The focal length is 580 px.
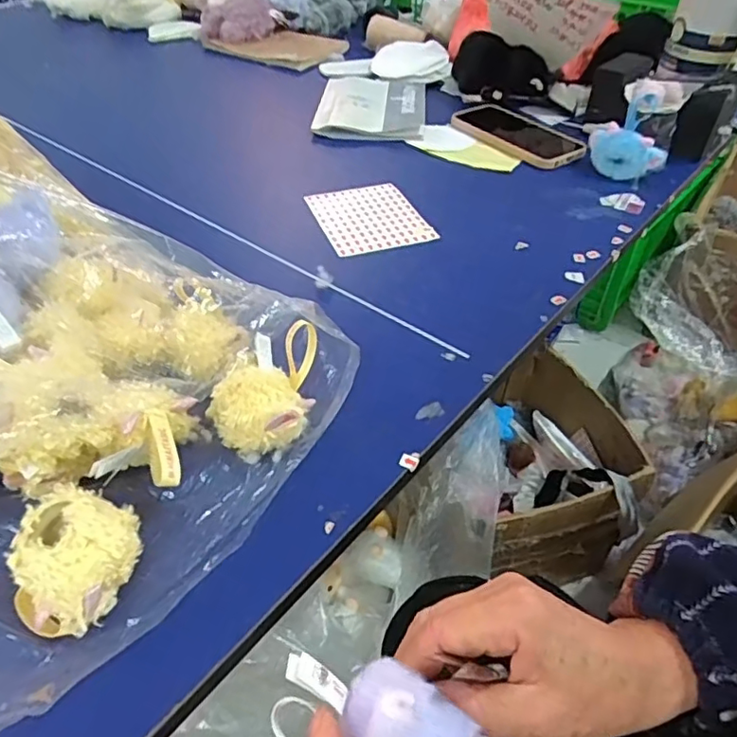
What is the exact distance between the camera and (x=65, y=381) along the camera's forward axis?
0.982 ft

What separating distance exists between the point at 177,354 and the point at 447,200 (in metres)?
0.329

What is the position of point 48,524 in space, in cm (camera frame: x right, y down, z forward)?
(-15.5, 7.6, 28.0)

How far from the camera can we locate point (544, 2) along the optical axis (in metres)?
0.708

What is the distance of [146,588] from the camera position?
0.291 metres

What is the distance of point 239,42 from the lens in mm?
947

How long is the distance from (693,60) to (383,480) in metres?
0.724

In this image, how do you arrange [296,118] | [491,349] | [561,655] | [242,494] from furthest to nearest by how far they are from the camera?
1. [296,118]
2. [491,349]
3. [242,494]
4. [561,655]

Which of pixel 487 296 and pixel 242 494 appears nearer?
pixel 242 494

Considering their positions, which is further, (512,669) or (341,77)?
(341,77)

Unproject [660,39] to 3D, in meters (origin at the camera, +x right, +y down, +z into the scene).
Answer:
(0.407, -0.458, 0.803)

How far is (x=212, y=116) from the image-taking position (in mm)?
804

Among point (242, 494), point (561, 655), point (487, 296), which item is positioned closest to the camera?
point (561, 655)

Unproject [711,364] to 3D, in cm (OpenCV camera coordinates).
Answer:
(48.1, -0.6, 80.7)

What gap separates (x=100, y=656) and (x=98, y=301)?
8.55 inches

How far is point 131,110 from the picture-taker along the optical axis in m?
0.862

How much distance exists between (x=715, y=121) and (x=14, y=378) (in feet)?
2.408

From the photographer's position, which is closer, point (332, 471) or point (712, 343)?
point (332, 471)

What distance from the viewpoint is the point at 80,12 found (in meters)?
1.055

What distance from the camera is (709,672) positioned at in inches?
9.88

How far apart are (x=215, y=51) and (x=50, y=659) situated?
93.4cm

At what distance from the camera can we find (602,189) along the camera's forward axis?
0.621 m

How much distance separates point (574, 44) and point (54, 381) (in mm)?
745
